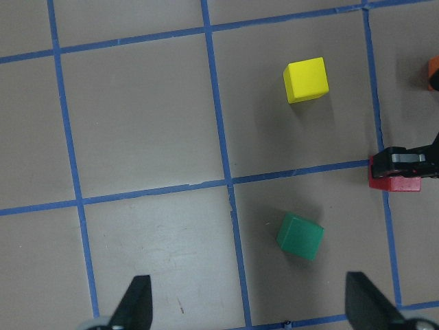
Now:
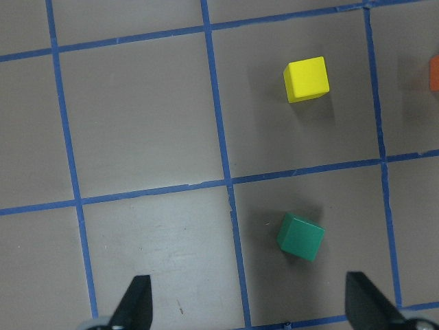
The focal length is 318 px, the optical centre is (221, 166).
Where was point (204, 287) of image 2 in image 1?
[205, 286]
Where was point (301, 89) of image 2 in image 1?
[300, 89]
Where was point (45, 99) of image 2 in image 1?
[47, 100]
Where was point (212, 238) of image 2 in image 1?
[212, 238]
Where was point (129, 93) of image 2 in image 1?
[130, 93]
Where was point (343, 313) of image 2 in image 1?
[343, 313]
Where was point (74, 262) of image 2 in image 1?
[75, 261]
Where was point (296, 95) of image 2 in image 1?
[296, 96]
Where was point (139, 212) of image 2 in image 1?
[140, 212]
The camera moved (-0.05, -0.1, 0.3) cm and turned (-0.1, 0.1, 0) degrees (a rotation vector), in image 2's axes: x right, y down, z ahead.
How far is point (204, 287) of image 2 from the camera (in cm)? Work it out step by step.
Same point in image 1: (205, 286)
Lens distortion: small
With the camera's turn undone = (205, 286) rotated by (0.1, -0.1, 0) degrees = (204, 285)
Shift in y = 285 − 287 = -2 px, too small to triangulate
Estimated depth ≈ 50.2 cm
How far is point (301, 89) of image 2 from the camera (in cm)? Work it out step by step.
Same point in image 1: (300, 89)
Lens distortion: small
With the camera's turn undone = (300, 89) rotated by (0.1, -0.1, 0) degrees = (299, 88)
Shift in x = 299 − 301 = -2 px, too small to triangulate
Estimated depth ≈ 43.8 cm
